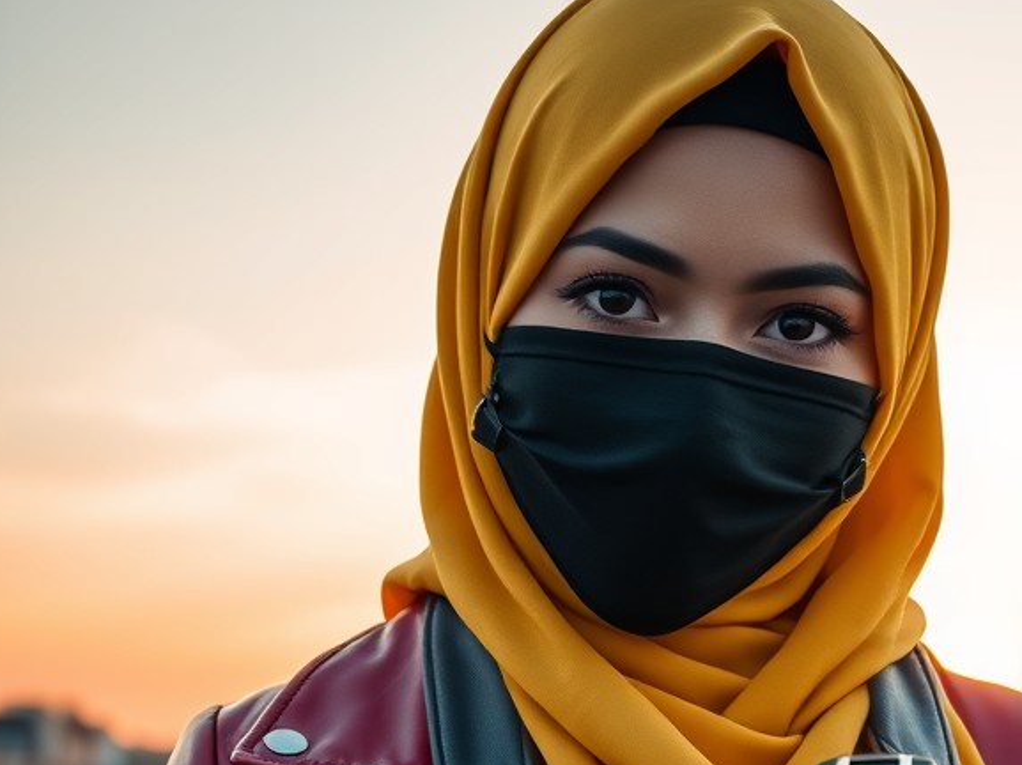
The span of the black face mask @ [668, 466] from edge to edge is 0.16 m.
